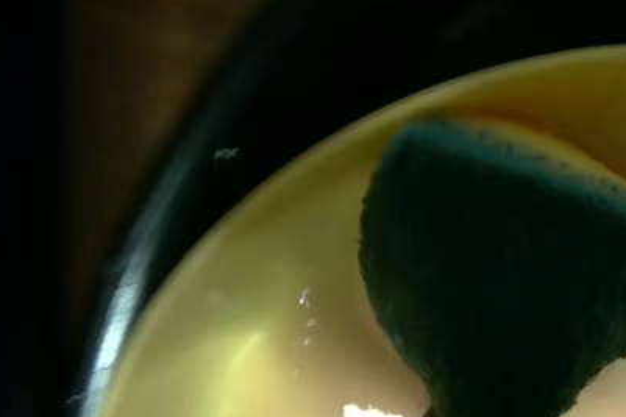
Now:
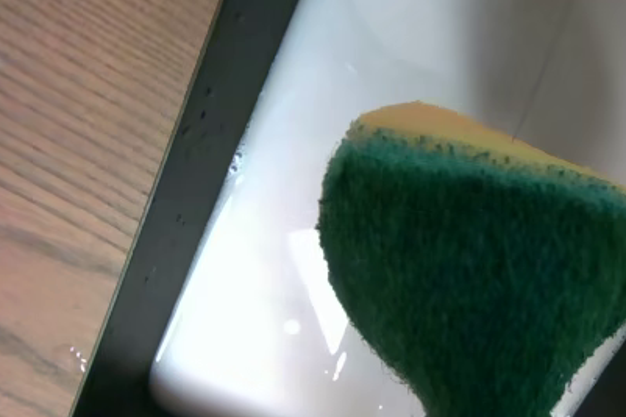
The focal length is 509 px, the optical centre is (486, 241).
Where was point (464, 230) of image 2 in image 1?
moved
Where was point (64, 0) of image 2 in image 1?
out of view
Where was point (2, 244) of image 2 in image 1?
out of view
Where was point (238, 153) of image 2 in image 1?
out of view
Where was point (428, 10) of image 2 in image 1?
out of view
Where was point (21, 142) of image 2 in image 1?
out of view
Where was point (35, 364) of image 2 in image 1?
out of view
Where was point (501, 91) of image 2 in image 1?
out of view
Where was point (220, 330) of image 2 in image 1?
out of view
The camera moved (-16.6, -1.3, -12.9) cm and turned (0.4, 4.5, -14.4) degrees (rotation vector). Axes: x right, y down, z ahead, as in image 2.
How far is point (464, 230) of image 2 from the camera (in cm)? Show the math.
Same point in image 1: it moved, so can't triangulate
Estimated depth ≈ 6.6 cm
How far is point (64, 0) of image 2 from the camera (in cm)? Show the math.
Same point in image 1: out of view, so can't triangulate
Estimated depth ≈ 16.9 cm
